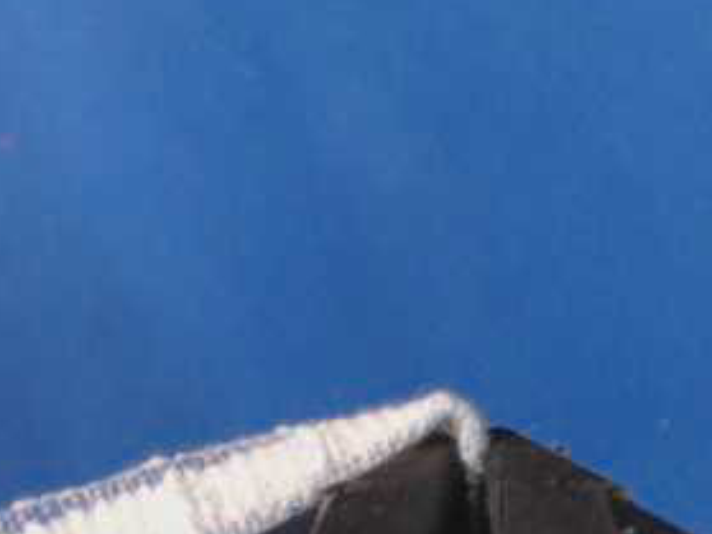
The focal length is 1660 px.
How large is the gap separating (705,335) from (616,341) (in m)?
0.02

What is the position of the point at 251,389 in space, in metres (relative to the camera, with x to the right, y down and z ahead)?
(-0.019, 0.023, 0.309)

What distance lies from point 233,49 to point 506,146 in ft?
0.19

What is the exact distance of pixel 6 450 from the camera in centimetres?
30.2

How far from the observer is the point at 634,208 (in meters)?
0.33

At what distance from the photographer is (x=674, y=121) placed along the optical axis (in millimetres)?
337

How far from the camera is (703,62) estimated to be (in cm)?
34.4

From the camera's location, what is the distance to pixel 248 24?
342mm

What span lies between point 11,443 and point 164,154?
0.06 metres

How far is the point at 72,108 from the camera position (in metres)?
0.33

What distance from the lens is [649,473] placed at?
12.07 inches

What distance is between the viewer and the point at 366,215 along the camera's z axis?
325 millimetres

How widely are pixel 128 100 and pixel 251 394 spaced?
0.217ft

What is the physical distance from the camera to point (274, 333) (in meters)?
0.31

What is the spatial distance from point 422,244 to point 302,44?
5.0 cm

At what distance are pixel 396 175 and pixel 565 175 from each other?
34 millimetres

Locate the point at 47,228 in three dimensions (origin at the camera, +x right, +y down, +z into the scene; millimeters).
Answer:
(-58, -7, 320)

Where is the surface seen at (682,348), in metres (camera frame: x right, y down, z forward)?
(0.063, 0.016, 0.317)
